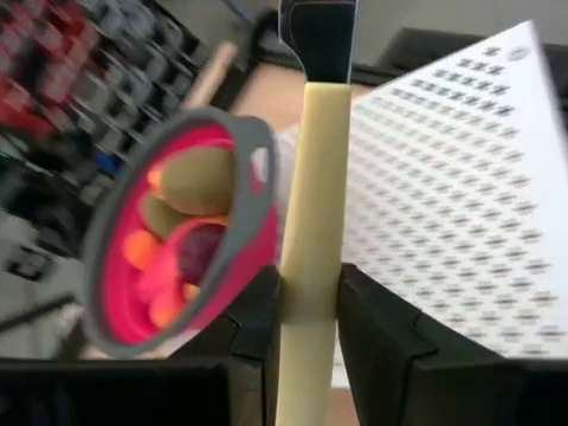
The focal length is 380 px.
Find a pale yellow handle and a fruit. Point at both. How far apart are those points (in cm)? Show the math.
Pale yellow handle: at (311, 243), depth ≈ 9.7 cm
Fruit: at (199, 170), depth ≈ 27.3 cm
Difference in the image plane ≈ 7.1 cm
Depth difference = 27.3 − 9.7 = 17.6 cm
Straight-line distance = √(difference in the image plane² + depth difference²) = √(7.1² + 17.6²) = 19.0 cm
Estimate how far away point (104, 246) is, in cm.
35.7
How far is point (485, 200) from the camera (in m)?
0.215
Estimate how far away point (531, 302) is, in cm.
18.2
